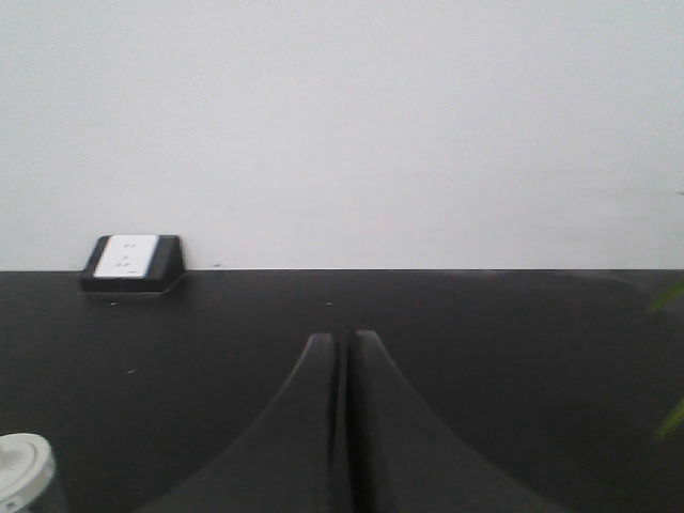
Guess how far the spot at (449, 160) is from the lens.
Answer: 843mm.
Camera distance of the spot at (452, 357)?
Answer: 663mm.
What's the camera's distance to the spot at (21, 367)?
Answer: 693mm.
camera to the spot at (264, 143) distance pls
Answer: 863mm.
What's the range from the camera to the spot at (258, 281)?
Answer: 894mm.
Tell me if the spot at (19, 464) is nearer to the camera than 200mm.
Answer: Nope.
